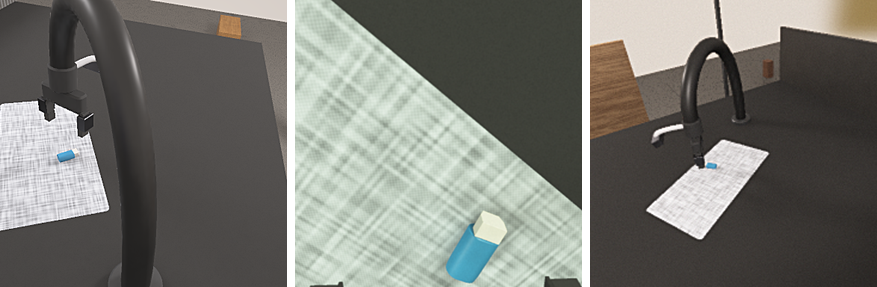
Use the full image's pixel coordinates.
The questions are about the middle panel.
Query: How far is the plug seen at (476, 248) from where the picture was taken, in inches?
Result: approx. 7.2 in
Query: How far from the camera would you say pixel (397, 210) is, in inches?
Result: approx. 7.5 in
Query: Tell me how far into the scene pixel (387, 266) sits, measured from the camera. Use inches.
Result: approx. 8.2 in
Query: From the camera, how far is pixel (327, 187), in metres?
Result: approx. 0.183 m
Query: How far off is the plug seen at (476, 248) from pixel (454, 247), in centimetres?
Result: approx. 2.5 cm
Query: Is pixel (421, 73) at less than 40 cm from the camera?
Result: yes
